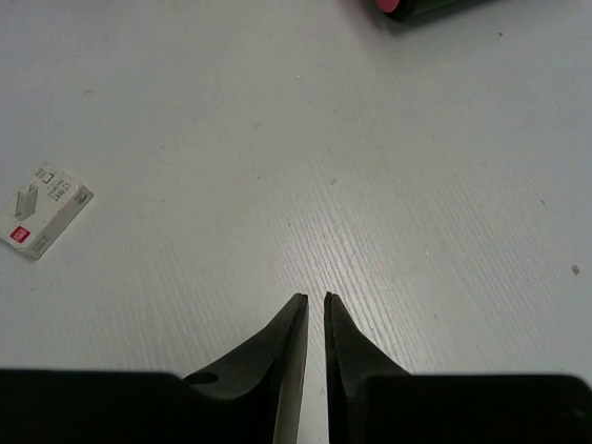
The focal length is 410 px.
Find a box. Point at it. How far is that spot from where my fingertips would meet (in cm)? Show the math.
Where the fingertips would meet: pixel (316, 304), depth ≈ 14.9 cm
Box: pixel (46, 204), depth ≈ 25.4 cm
Forward = object depth − fingertip depth = 25.4 − 14.9 = 10.5 cm
Right of the fingertips ≈ -17.3 cm
Down from the fingertips ≈ -5.0 cm
Straight-line distance = √(forward² + right² + down²) = √(10.5² + (-17.3)² + (-5.0)²) = 20.8 cm
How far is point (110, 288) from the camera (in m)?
0.260
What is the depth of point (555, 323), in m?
0.285
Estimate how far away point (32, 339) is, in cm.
24.7
